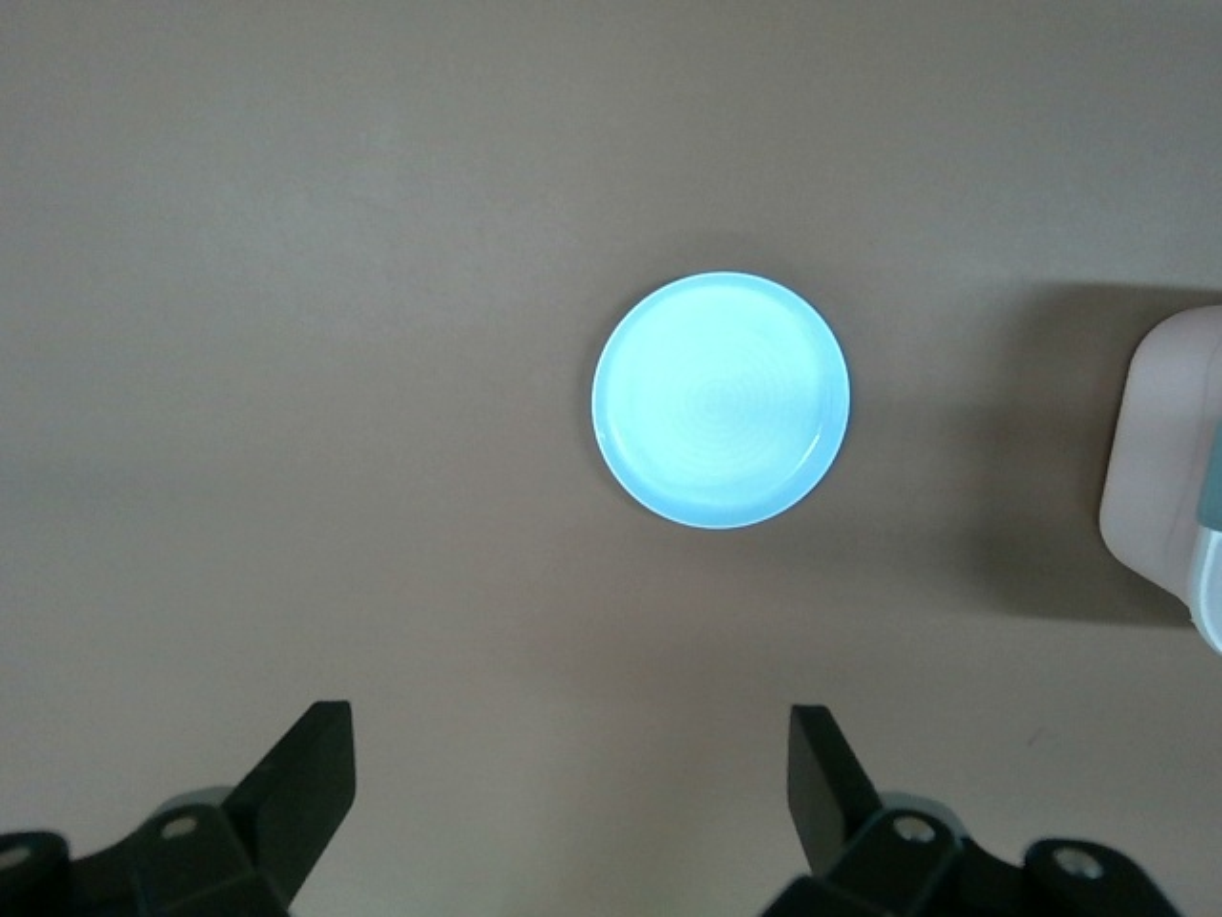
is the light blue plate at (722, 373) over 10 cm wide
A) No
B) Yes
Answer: B
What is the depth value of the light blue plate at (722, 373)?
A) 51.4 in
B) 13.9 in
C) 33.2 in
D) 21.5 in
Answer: D
